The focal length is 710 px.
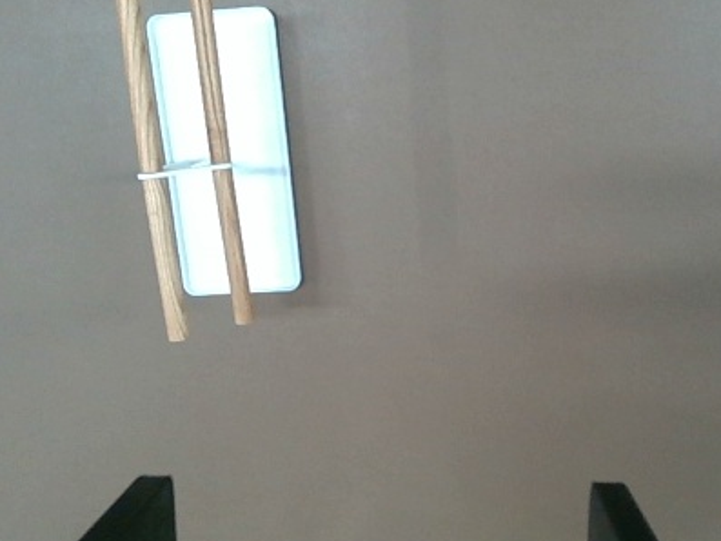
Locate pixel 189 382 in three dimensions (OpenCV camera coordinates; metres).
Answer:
(-0.156, 0.103, 0.671)

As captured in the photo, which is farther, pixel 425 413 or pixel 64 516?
pixel 64 516

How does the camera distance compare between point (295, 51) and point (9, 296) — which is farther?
point (9, 296)

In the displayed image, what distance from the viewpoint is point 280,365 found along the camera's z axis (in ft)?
2.15

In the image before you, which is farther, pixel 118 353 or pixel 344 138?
pixel 118 353

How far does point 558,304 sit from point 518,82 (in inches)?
7.61

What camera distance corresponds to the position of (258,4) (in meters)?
0.58

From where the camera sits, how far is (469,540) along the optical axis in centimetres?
67.2

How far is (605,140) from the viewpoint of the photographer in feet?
1.86

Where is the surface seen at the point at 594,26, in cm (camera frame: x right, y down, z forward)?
(18.9, -19.7, 54.7)

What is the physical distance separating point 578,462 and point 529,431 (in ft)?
0.18

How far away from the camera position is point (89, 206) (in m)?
0.64

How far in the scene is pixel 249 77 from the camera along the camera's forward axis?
0.59 meters

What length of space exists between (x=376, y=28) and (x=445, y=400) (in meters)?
0.33

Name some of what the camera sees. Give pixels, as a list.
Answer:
- rack (211, 149)

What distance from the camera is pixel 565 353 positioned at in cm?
61.5

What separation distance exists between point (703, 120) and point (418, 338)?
30.5 cm

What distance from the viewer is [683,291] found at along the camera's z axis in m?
0.59
